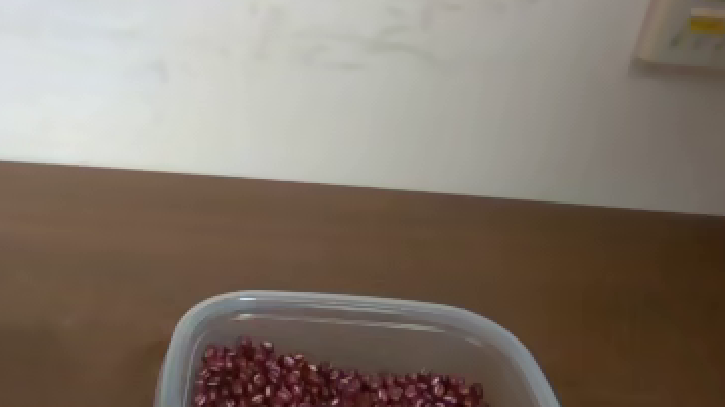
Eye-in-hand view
The estimated depth of the surface at <303, 148> from the camera is 24.3 inches.
From where the picture was taken, the surface at <524, 129> is about 25.2 inches away.
The photo places the surface at <576, 71> at a depth of 24.5 inches.
The distance between the camera and the surface at <369, 33> comes out to 22.9 inches.
The z-distance from the camera to the surface at <77, 158> is 23.3 inches.
The surface at <258, 152> has a depth from the camera of 24.1 inches.
From where the picture was taken, the surface at <661, 35> is about 24.0 inches away.
